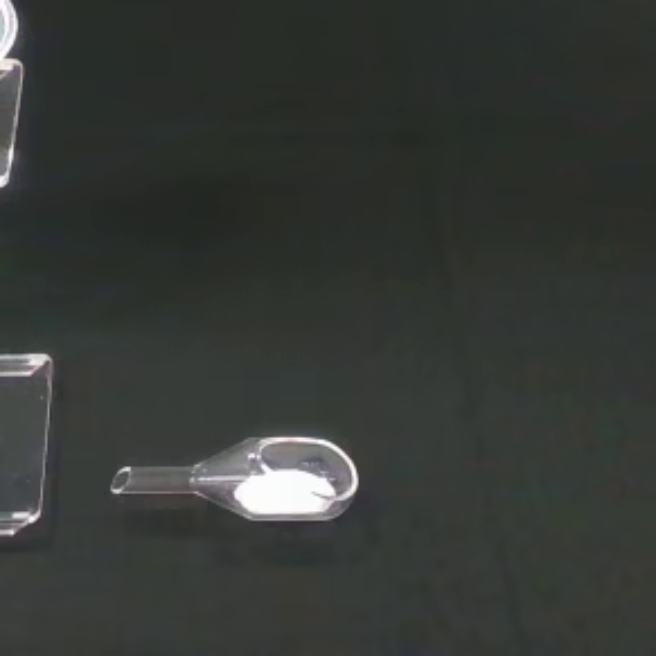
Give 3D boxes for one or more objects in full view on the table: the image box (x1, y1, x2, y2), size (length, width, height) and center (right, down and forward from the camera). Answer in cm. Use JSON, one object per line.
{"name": "clear plastic scoop", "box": [110, 437, 358, 521], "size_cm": [10.4, 3.0, 1.8], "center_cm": [-4.1, 6.8, 60.4]}

